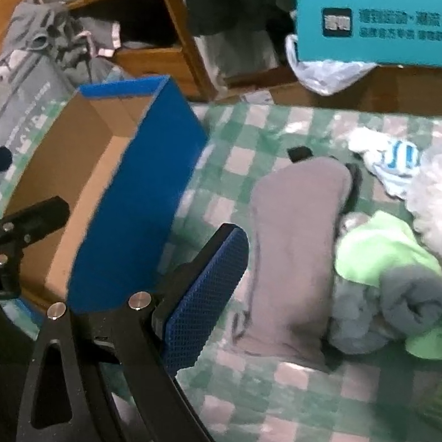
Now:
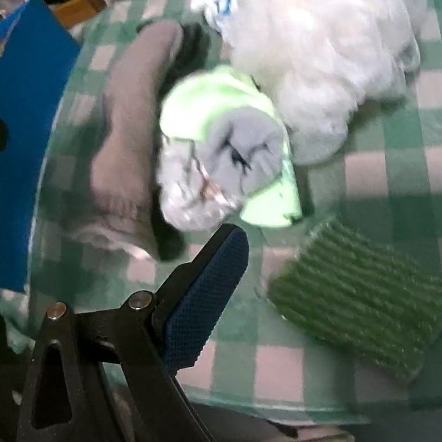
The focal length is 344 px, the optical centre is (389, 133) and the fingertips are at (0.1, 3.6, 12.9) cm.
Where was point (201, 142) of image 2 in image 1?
[376, 289]
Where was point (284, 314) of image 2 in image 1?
[433, 420]
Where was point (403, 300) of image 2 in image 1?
out of view
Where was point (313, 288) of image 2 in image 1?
out of view
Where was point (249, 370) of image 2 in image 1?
out of view
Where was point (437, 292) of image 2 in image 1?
out of view
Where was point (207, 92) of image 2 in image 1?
[379, 243]
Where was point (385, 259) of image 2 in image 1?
out of view
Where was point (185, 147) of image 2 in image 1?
[359, 289]
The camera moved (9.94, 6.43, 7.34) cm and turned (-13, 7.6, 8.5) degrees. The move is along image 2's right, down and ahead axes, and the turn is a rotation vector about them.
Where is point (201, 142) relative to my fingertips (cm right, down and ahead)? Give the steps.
Same point in image 1: (376, 289)
Lens distortion: too large to triangulate
Depth by eye ~ 21.6 cm
Right of the camera ~ -13.2 cm
Down from the camera ~ 0.7 cm
Offset = (right, down, depth) - fingertips = (-13.2, 0.7, 21.6) - (0.1, 3.6, 12.9) = (-13.3, -2.9, 8.7) cm
Between the fingers? no
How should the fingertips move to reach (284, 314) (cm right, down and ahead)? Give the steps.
Same point in image 1: (433, 420)
Lens distortion: too large to triangulate
Depth by eye ~ 18.4 cm
Right of the camera ~ -6.5 cm
Down from the camera ~ 11.2 cm
Offset = (right, down, depth) - fingertips = (-6.5, 11.2, 18.4) - (0.1, 3.6, 12.9) = (-6.6, 7.6, 5.5) cm
Between the fingers? no
